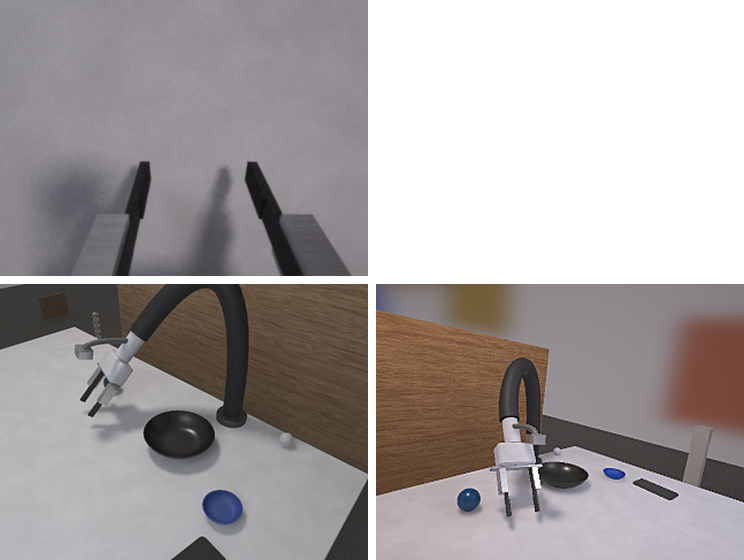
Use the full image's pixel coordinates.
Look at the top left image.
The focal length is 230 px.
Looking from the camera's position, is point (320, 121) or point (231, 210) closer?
point (231, 210)

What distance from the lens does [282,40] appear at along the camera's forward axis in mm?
229

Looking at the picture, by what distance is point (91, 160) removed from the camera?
0.19 metres

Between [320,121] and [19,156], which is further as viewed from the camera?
[320,121]

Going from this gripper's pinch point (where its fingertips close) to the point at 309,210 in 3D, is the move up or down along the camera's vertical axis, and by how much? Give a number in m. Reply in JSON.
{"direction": "down", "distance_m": 0.038}

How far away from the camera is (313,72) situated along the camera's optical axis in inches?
8.78

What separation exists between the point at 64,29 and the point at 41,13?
0.03 meters

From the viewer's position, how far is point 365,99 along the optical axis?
22.0 centimetres

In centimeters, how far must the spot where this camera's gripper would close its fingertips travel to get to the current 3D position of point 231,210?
5.4

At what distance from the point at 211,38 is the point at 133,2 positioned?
8.5cm

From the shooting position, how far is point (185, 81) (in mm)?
214

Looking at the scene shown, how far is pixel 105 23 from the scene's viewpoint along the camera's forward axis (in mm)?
222

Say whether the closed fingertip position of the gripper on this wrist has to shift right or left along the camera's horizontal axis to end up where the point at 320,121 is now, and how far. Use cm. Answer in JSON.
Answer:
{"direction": "right", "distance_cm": 11.5}

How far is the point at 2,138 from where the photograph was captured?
7.57 inches

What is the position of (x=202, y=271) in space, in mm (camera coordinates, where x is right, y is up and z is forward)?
(14, -103, 179)

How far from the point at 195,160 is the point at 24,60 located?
0.582ft

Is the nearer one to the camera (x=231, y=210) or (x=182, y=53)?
(x=231, y=210)

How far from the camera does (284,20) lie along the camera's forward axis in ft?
0.77

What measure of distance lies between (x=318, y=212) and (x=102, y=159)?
18.5 cm

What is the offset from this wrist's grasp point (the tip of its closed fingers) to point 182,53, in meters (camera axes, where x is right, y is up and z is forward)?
(-0.012, 0.103, 0.056)

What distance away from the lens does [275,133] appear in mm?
207

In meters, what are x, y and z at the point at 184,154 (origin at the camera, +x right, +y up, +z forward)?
(0.000, -0.014, 0.198)

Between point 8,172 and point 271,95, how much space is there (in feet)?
0.77

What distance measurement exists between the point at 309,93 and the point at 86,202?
0.22 m

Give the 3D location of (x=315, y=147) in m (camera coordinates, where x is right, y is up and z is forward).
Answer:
(0.116, -0.008, 0.206)
